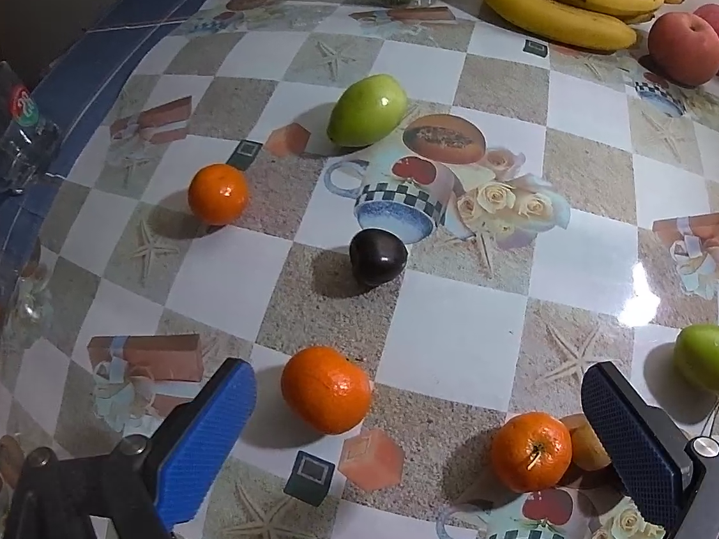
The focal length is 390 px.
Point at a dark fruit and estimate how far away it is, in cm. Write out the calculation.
Location: (378, 257)
Endpoints: (363, 229), (389, 282)
Size in the image = √((389 - 363)² + (282 - 229)²) = 59 px
Real size ≈ 2.9 cm
Distance = focal length × real size / size in the image = 390 × 2.9 / 59 = 19.2 cm
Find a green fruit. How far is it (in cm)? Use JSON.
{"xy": [368, 110], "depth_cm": 22.0}
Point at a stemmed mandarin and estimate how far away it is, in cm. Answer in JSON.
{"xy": [532, 452], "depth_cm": 14.3}
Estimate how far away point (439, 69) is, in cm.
27.7
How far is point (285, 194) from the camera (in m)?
0.232
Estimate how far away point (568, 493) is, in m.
0.158
